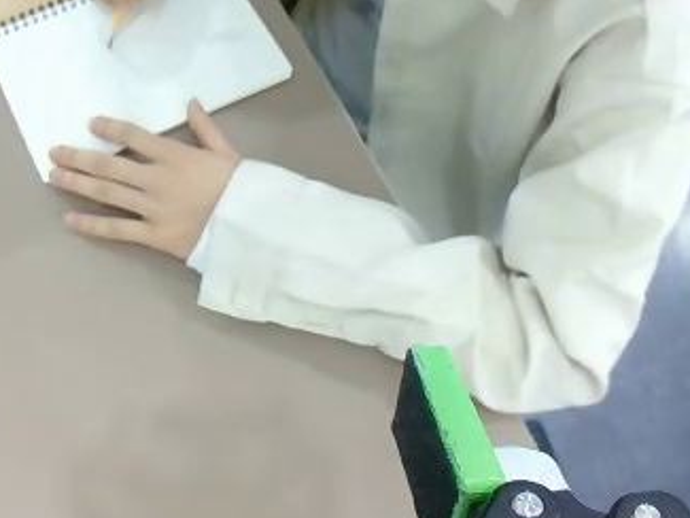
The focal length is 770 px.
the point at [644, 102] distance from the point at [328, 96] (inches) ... 10
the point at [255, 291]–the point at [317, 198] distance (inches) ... 3
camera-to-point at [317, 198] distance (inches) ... 20
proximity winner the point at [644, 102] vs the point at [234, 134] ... point at [644, 102]
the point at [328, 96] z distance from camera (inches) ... 23
